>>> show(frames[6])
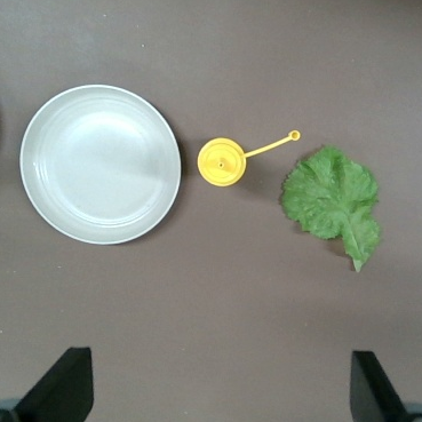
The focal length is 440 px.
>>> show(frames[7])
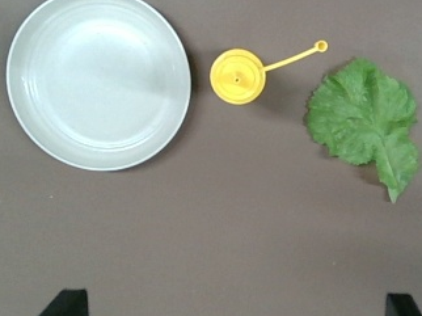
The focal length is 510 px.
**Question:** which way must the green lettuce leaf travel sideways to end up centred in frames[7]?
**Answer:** Left

